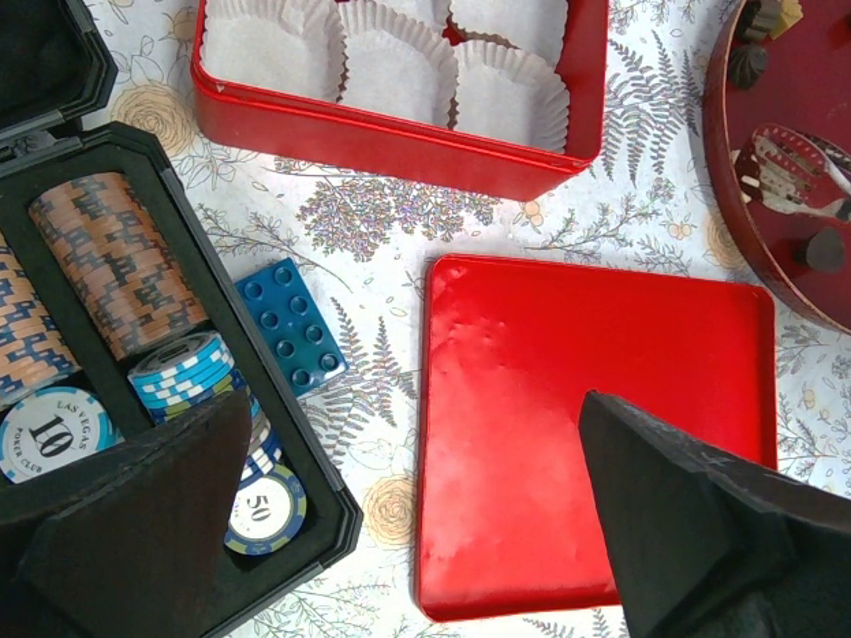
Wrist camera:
Q: If you subtract the horizontal image position of the red lid from that of the blue brick at 293,327, measured from the left edge, is the result positive?
A) no B) yes
A: A
Q: After a quarter turn clockwise, is the blue brick at 293,327 above or below the red lid?
A) below B) above
A: B
Q: Suppose the wrist-camera picture is spun 180 degrees. Of the red lid or the blue brick at 293,327, which ends up closer to the image's bottom?
A) the blue brick B) the red lid
A: A
